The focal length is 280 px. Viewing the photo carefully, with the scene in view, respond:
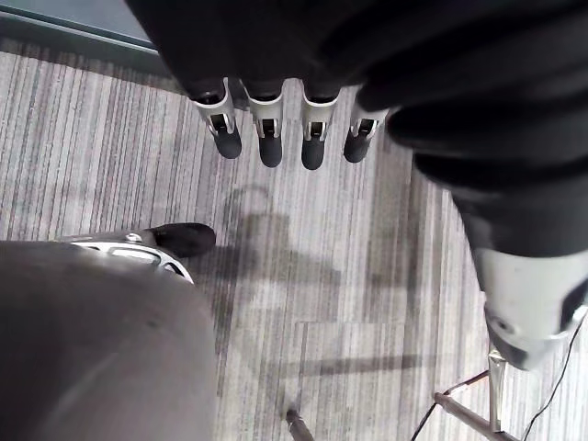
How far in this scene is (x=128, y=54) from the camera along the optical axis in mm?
460

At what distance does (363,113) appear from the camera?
118 mm

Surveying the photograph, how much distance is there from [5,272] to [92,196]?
1.555ft

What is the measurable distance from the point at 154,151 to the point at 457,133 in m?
0.60

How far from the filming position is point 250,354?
0.59 m

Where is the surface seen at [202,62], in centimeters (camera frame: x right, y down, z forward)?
(-2.7, -4.4, 7.5)

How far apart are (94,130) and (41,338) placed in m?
0.55

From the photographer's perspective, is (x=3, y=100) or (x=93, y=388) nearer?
(x=93, y=388)

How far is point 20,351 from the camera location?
96 millimetres

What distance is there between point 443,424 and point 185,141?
36.72 inches

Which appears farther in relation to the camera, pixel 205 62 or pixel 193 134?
pixel 193 134

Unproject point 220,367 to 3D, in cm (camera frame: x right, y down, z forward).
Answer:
(-16.6, 28.0, 56.9)

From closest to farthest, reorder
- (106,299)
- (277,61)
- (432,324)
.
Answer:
1. (277,61)
2. (106,299)
3. (432,324)

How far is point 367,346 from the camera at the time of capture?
2.218 ft

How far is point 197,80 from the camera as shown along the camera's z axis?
84 mm

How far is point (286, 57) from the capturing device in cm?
7.0

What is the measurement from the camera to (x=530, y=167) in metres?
0.06

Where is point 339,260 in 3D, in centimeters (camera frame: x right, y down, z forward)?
(8.8, 7.5, 66.5)

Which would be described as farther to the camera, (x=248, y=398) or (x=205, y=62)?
(x=248, y=398)

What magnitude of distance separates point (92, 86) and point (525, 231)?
68.6 centimetres

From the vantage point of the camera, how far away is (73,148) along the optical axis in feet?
1.67

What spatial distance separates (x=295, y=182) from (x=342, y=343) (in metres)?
0.39

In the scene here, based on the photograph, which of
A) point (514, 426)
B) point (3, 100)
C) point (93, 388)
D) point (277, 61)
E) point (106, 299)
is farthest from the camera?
point (514, 426)
